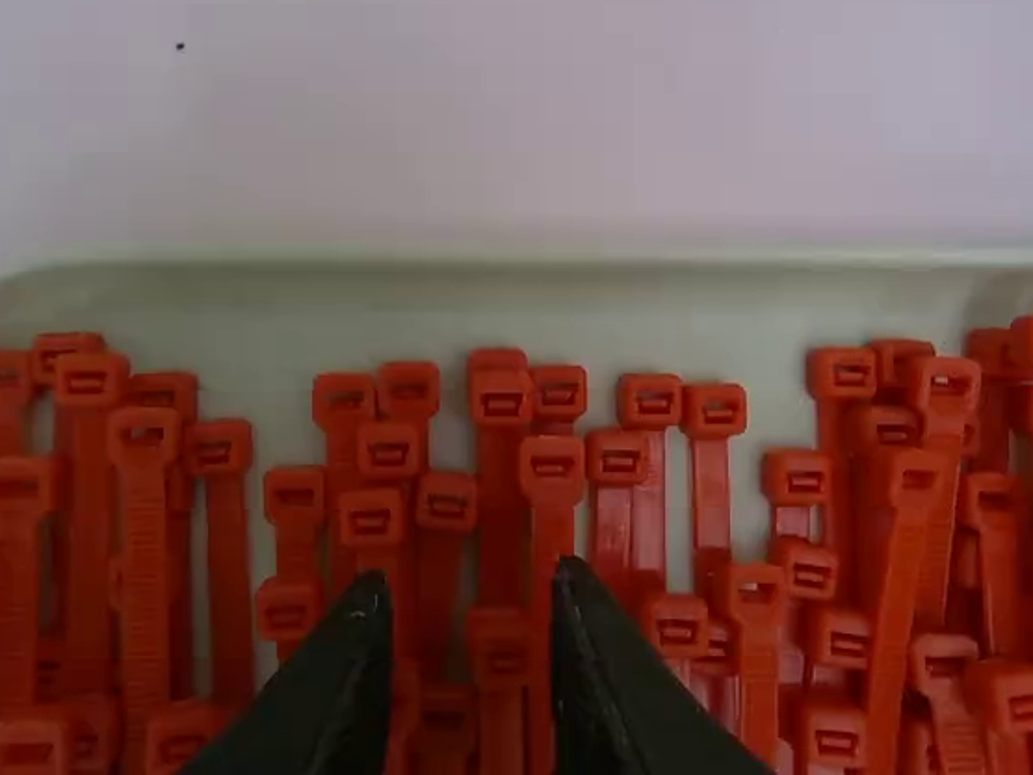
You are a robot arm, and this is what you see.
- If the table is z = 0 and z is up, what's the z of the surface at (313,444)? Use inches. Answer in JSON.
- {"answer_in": 0.0}
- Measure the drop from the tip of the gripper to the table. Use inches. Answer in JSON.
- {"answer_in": 0.7}
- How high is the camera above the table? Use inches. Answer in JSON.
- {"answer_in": 4.6}
